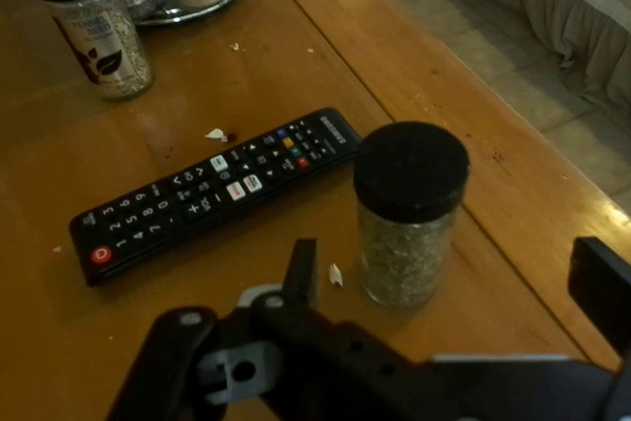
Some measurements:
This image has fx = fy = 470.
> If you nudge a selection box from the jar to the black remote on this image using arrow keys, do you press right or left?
left
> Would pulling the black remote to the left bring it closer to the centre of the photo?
no
